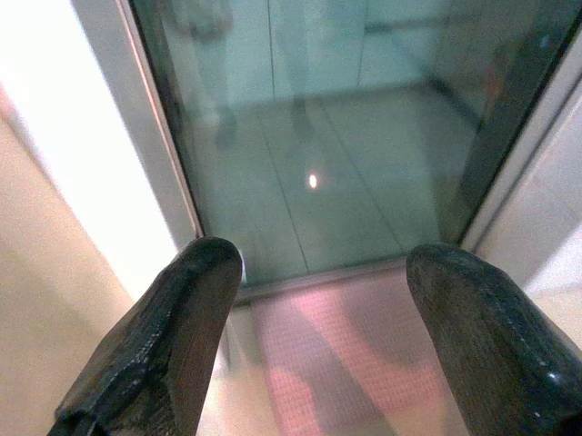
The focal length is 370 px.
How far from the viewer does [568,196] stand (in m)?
0.753

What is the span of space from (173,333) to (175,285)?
1.0 centimetres

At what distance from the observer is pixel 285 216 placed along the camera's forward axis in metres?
0.839

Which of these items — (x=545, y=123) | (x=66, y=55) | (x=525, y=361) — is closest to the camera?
(x=525, y=361)

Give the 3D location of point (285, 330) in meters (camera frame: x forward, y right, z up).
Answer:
(0.856, -0.019, -0.261)

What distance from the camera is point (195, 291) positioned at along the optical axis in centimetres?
7.3

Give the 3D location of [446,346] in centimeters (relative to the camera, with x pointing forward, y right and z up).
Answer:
(8.2, 3.4, -2.9)

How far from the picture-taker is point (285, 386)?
0.787m

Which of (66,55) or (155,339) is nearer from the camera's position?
(155,339)

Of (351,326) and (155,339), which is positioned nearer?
(155,339)

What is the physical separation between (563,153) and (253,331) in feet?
2.458

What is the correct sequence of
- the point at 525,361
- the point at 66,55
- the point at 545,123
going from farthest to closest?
the point at 545,123 → the point at 66,55 → the point at 525,361

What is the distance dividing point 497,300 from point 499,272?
10 mm

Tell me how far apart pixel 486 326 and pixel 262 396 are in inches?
31.51

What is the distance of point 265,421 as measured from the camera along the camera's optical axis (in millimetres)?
748

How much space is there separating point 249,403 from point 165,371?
31.44 inches

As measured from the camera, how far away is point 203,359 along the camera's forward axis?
7.7 centimetres

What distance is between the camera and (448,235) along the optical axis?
1045mm

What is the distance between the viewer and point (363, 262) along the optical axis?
0.955 meters

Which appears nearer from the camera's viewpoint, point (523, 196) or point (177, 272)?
point (177, 272)

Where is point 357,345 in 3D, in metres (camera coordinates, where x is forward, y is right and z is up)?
(0.830, 0.143, -0.288)

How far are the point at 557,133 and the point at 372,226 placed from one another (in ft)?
1.374

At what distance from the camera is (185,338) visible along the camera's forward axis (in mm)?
67
